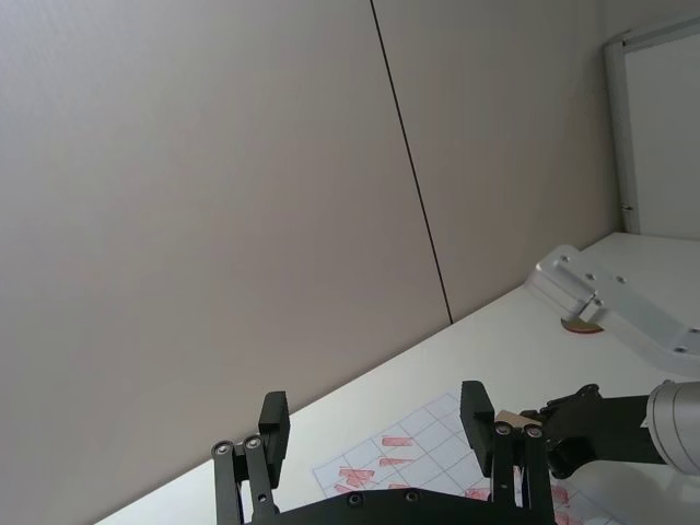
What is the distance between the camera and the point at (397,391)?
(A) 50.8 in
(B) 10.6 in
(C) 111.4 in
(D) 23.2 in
(D)
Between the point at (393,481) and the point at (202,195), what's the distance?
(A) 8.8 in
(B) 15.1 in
(B)
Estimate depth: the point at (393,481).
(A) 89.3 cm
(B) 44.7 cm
(B)
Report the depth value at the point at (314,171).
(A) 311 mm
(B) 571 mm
(B)
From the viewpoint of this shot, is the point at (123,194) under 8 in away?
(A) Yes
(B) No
(B)
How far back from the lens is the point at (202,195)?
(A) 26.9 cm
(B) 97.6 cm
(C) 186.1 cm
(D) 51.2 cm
(D)
